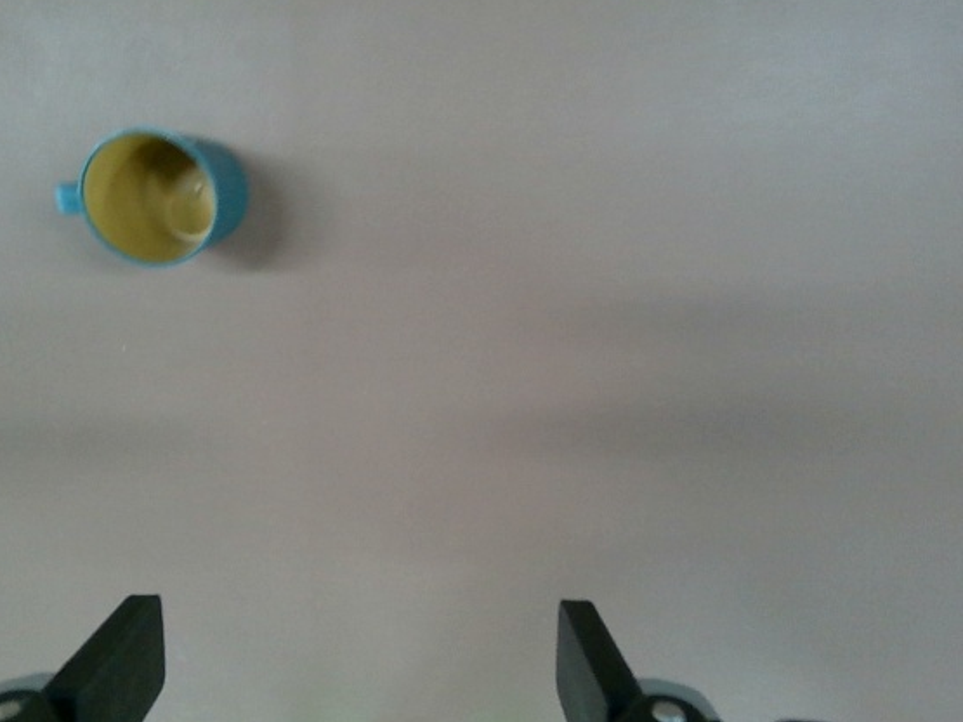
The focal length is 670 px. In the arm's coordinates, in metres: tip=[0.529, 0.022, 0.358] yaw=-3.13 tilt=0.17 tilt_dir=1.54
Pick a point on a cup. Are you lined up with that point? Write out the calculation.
Cup: pixel (158, 193)
Where the gripper would land: (396, 309)
Gap right in the image ≈ -0.173 m
Gap up in the image ≈ 0.089 m
Image right, in the arm's axes = (cos(yaw), sin(yaw)) = (cos(-3.13), sin(-3.13)) = (-1.000, -0.012)
Image up, in the arm's axes = (-sin(yaw), cos(yaw)) = (0.012, -1.000)
Move = gap right × image right + gap up × image up = -0.173 × (-1.000, -0.012) + 0.089 × (0.012, -1.000) = (0.174, -0.087) m
New position = tip + move = (0.529, 0.022) + (0.174, -0.087) = (0.703, -0.065) m
Distance to move = √(0.174² + (-0.087)²) = 0.195 m
Lined up (within 0.02 m)? 0.195 ≥ 0.02, so no
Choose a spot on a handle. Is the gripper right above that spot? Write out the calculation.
Handle: pixel (70, 205)
Where the gripper would land: (396, 309)
Gap right in the image ≈ -0.202 m
Gap up in the image ≈ 0.084 m
Image right, in the arm's axes = (cos(yaw), sin(yaw)) = (cos(-3.13), sin(-3.13)) = (-1.000, -0.012)
Image up, in the arm's axes = (-sin(yaw), cos(yaw)) = (0.012, -1.000)
Move = gap right × image right + gap up × image up = -0.202 × (-1.000, -0.012) + 0.084 × (0.012, -1.000) = (0.203, -0.082) m
New position = tip + move = (0.529, 0.022) + (0.203, -0.082) = (0.732, -0.060) m
Distance to move = √(0.203² + (-0.082)²) = 0.219 m
Lined up (within 0.02 m)? 0.219 ≥ 0.02, so no
